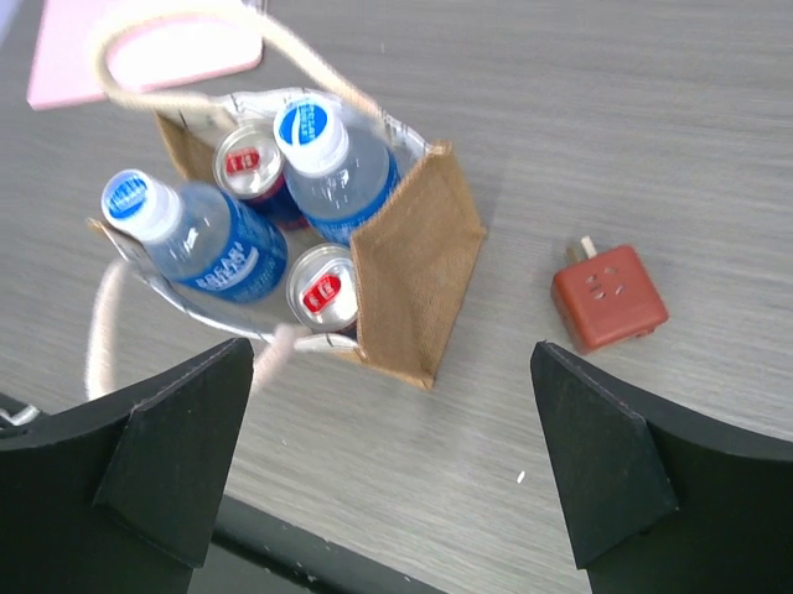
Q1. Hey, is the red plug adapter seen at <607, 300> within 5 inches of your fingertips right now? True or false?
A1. false

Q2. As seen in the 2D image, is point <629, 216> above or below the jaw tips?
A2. above

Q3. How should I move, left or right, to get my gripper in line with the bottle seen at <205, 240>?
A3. left

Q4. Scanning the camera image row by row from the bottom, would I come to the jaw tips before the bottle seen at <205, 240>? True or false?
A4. true

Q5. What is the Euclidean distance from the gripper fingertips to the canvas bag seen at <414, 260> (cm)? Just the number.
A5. 18.3

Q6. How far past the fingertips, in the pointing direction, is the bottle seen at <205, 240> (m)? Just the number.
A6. 0.109

